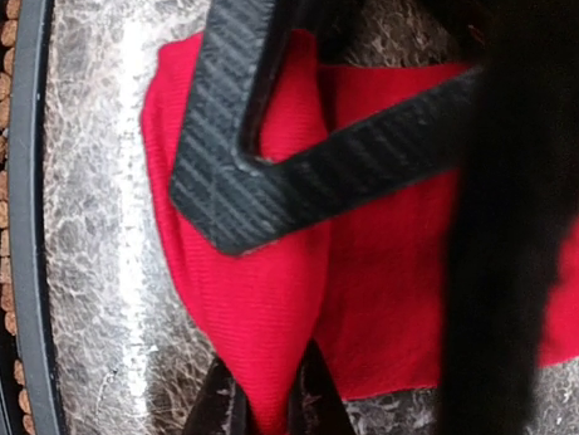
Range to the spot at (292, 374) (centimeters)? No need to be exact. 7 centimeters
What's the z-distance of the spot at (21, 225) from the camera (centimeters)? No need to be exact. 9 centimeters
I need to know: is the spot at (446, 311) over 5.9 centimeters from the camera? yes
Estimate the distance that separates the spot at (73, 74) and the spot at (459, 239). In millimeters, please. 102 millimeters
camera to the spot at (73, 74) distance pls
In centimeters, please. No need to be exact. 9 centimeters
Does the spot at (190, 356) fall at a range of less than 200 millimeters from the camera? yes
